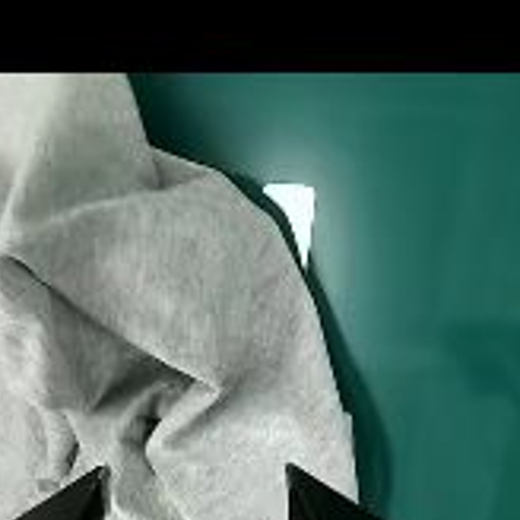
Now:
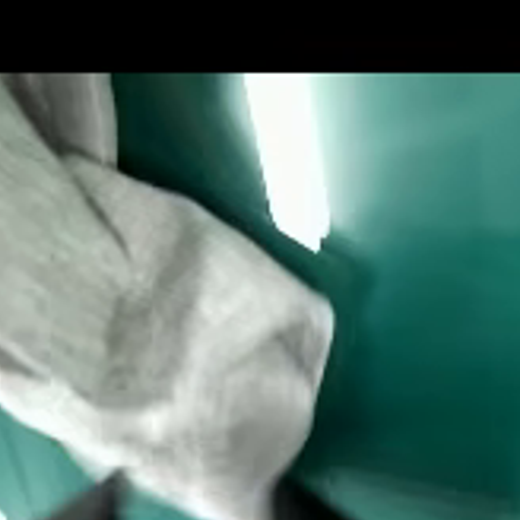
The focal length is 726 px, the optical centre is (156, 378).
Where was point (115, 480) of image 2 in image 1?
on the gripper
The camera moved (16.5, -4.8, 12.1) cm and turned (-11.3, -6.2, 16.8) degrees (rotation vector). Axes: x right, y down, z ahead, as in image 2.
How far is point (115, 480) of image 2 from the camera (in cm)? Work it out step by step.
Same point in image 1: it moves with the camera, so can't triangulate
Estimated depth ≈ 15.8 cm
